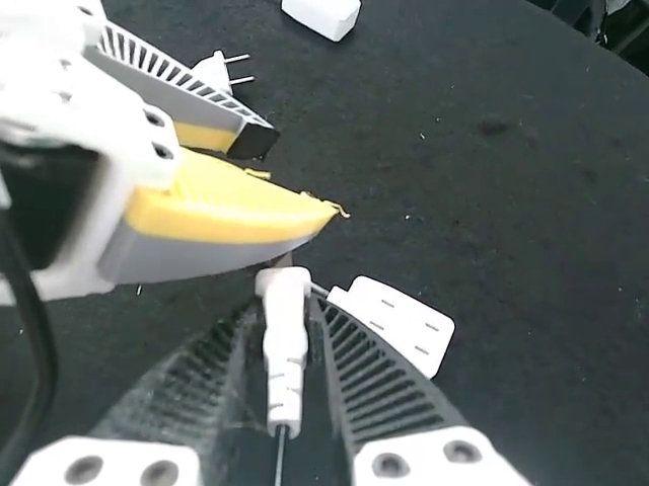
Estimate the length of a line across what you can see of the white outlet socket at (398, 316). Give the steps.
Physical span ≈ 5.0 cm
Opposite edges: (352, 281), (445, 352)
Span in the image = √((445 - 352)² + (352 - 281)²) = 117 px
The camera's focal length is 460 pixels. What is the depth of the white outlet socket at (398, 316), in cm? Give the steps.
Depth = focal length × physical span / span in the image = 460 × 5.0 / 117 = 19.7 cm
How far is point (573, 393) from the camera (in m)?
0.218
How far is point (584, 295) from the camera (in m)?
0.247
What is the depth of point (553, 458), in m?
0.201
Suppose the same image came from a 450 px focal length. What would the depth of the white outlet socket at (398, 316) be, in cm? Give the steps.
Depth = focal length × physical span / span in the image = 450 × 5.0 / 117 = 19.2 cm
